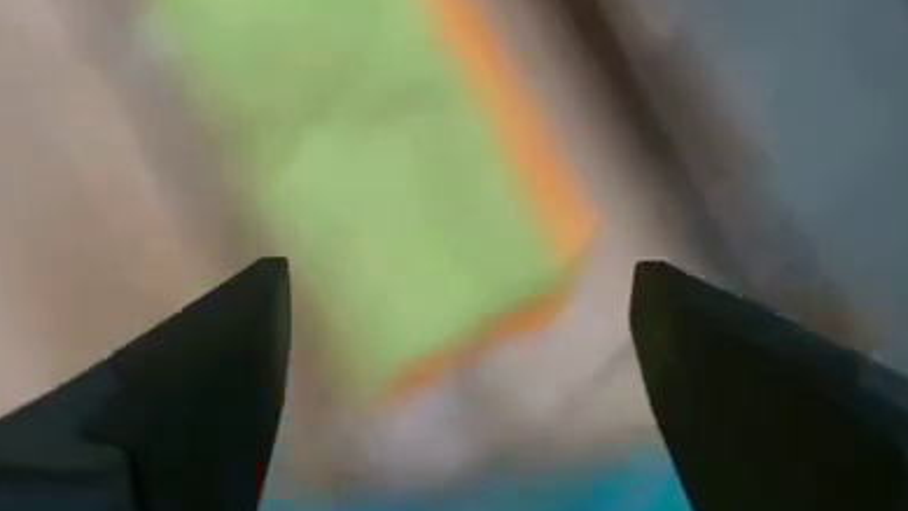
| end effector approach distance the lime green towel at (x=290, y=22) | 0.144 meters |
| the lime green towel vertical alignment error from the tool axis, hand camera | Up 0.017 meters |
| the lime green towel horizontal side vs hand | Left |
